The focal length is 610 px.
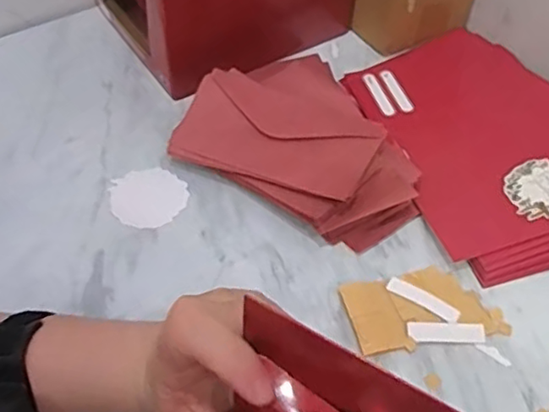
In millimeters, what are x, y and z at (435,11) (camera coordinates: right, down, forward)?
(174, -211, 669)

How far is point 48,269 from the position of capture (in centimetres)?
50.2

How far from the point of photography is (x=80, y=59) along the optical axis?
26.44 inches

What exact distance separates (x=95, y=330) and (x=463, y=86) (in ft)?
1.520

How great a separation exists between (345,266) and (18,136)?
13.48 inches

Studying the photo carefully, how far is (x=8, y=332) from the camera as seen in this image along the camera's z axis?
1.232 feet

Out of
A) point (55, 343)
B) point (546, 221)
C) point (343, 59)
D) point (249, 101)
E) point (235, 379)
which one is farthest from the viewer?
point (343, 59)

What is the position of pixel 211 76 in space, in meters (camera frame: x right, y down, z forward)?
(-0.061, -0.125, 0.594)

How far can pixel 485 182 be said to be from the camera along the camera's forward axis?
0.558 metres

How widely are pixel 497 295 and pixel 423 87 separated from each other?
0.823 feet

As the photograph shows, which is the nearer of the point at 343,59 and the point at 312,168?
the point at 312,168

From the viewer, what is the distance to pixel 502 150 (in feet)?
1.898

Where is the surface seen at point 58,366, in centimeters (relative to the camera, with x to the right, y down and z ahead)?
(-12.7, 9.4, 35.9)

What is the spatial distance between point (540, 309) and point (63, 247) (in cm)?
39.3

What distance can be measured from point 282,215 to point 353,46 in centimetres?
25.3

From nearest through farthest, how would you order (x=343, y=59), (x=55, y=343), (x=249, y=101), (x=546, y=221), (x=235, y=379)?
(x=235, y=379)
(x=55, y=343)
(x=546, y=221)
(x=249, y=101)
(x=343, y=59)

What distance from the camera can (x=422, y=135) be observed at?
605 mm

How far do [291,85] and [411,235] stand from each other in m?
0.188

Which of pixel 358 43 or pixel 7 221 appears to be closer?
pixel 7 221

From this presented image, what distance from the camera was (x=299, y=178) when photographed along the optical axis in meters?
0.530

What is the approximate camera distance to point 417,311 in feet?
1.605

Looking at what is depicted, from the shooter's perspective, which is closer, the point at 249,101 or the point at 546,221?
the point at 546,221

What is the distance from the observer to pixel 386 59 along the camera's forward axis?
688mm
